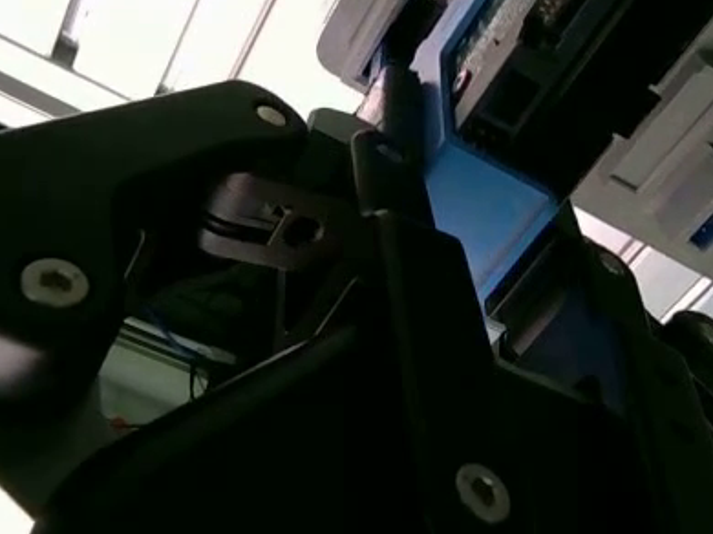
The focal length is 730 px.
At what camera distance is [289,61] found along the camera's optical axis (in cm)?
26.5

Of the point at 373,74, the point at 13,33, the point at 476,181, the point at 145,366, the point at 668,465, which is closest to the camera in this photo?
the point at 668,465

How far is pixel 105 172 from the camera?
0.281ft

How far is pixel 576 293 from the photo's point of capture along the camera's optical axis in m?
0.11

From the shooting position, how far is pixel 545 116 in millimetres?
119

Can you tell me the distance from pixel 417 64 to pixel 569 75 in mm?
55

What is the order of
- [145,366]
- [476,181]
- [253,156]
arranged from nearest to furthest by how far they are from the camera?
[253,156] < [476,181] < [145,366]

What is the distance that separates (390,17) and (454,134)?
0.12m

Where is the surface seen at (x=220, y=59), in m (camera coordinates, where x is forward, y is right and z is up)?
(0.266, -0.051, 0.077)

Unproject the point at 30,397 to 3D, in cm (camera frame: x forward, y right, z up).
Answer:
(7.0, -3.0, -1.2)

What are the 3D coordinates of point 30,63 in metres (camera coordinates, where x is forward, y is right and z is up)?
(0.272, -0.123, 0.077)

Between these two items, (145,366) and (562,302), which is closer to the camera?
(562,302)

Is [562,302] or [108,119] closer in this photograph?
[108,119]

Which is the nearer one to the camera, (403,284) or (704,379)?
(403,284)

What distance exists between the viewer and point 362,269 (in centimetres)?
9.2

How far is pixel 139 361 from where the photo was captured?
1.30 metres

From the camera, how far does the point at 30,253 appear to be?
73 mm

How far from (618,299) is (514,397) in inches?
1.28

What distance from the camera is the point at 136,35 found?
0.26m

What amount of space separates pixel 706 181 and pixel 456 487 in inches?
9.13

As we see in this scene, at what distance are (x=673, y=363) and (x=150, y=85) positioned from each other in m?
0.23

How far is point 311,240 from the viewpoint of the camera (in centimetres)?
11.1

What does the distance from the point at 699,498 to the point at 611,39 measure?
0.07 m
